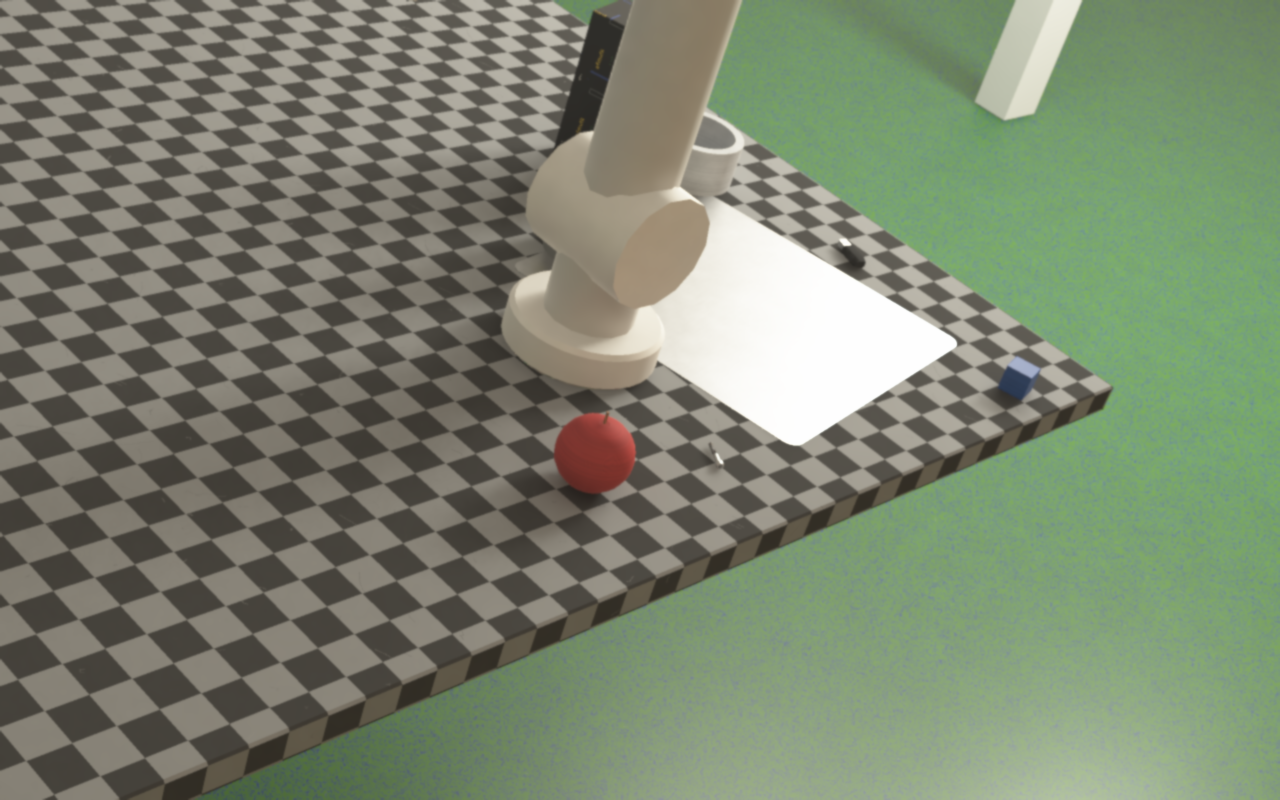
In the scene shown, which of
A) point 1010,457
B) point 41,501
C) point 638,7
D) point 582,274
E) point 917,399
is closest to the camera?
point 41,501

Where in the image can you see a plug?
(851,253)

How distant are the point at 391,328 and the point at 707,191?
46.7cm

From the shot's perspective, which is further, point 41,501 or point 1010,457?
point 1010,457

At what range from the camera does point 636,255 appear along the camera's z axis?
1585mm

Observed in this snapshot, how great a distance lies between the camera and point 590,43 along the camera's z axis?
6.254 ft

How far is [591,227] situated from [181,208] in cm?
36.9

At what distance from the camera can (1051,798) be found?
2.412m

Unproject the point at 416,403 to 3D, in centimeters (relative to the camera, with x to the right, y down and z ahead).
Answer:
(-17.3, 0.3, 156.8)

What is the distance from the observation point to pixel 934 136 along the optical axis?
13.044 ft

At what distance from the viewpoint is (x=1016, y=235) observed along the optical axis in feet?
12.141

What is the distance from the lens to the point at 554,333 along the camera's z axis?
164.0 centimetres

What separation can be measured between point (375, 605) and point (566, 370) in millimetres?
343

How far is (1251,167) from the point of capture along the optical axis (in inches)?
169.88

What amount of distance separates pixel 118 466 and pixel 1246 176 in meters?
3.334

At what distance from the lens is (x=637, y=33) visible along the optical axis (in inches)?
60.07

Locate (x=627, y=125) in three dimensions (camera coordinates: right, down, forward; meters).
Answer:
(-0.010, -0.210, 1.555)

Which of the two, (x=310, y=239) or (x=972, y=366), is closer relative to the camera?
(x=310, y=239)
